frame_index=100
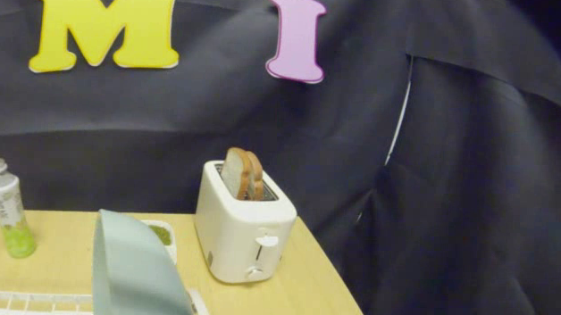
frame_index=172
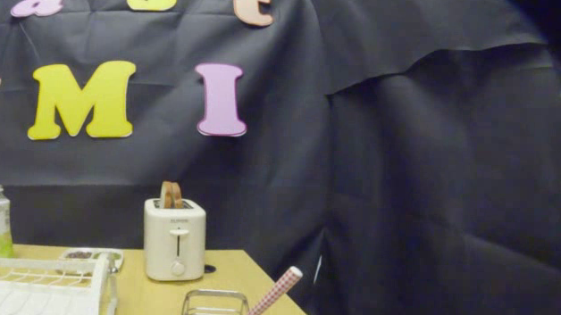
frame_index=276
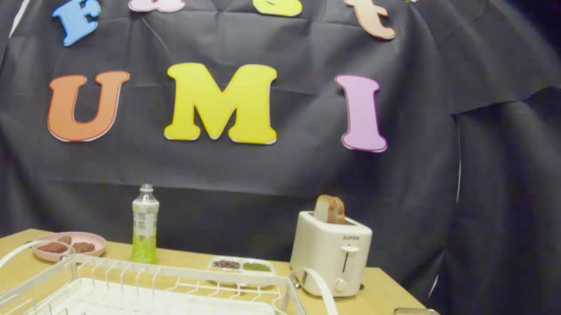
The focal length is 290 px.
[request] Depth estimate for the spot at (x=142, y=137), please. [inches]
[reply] 33.0 in
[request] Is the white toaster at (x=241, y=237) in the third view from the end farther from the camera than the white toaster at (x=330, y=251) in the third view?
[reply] no
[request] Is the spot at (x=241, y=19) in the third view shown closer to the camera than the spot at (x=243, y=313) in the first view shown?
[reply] no
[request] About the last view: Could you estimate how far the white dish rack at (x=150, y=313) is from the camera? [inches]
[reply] 12.9 in
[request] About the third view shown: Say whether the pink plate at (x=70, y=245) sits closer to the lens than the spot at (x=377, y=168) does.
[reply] yes
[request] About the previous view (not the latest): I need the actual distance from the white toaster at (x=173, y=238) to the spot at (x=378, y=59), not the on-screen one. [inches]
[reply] 32.6 in
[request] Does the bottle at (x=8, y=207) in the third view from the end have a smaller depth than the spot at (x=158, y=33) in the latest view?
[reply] yes
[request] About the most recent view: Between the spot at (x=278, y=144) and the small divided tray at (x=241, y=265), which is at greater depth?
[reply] the spot at (x=278, y=144)
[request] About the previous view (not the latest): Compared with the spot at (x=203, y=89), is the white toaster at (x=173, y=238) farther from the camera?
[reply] no
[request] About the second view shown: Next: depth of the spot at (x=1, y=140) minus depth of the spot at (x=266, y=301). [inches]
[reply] 13.5 in
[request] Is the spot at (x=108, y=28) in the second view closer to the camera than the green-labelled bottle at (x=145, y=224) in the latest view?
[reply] no
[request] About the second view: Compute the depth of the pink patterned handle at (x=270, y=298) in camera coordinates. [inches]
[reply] 9.8 in
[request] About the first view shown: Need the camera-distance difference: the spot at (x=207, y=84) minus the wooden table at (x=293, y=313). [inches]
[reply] 9.4 in
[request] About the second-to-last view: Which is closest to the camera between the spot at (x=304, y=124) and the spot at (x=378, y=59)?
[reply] the spot at (x=378, y=59)
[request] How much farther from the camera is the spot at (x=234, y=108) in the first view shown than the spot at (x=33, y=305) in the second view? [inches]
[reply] 19.0 in
